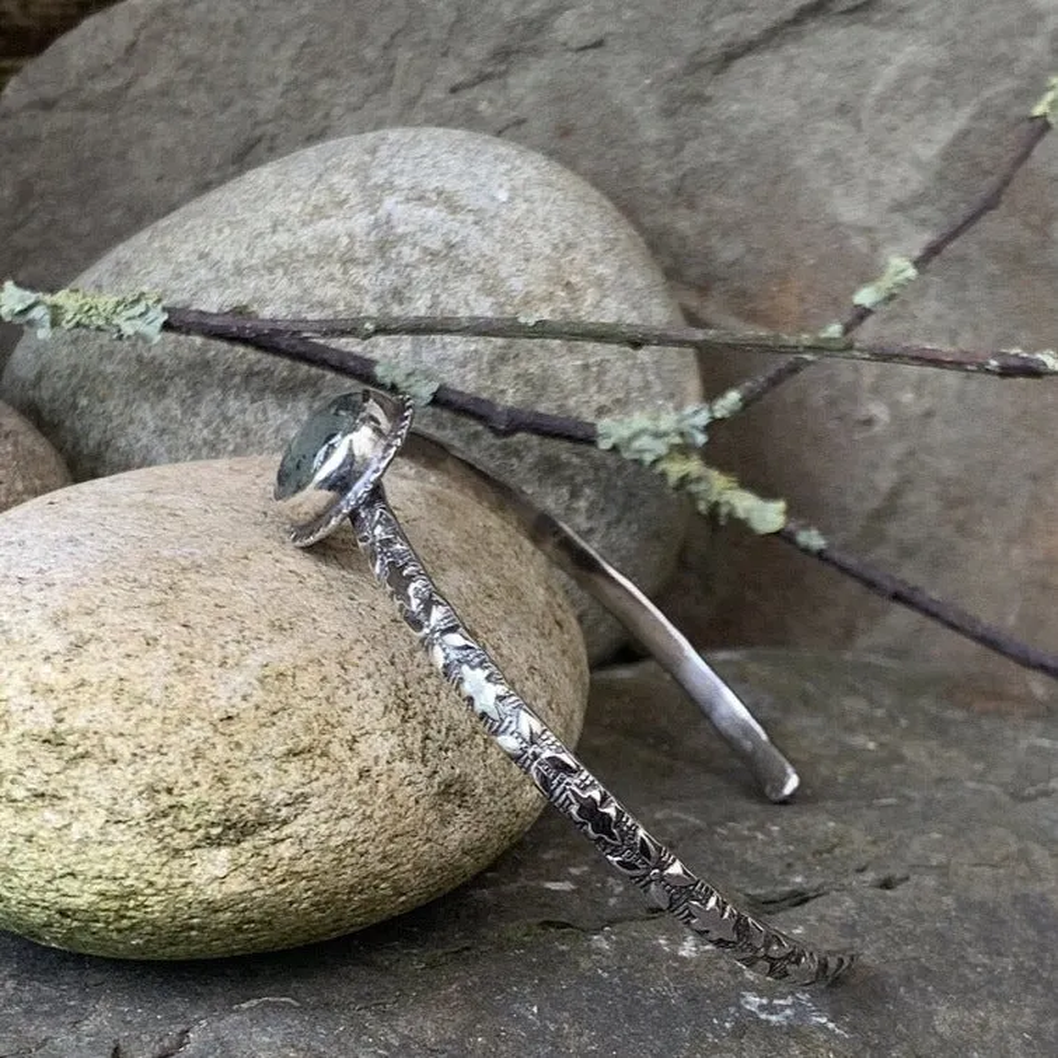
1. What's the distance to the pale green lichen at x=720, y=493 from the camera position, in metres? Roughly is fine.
About 0.16 metres from the camera.
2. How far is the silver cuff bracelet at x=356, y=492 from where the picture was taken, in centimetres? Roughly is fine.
Its depth is about 14 centimetres.
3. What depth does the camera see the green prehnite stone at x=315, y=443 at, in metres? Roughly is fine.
About 0.14 metres from the camera.
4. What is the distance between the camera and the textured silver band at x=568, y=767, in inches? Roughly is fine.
5 inches.
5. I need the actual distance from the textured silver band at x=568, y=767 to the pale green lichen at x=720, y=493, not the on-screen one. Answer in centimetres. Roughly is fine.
Somewhere around 4 centimetres.
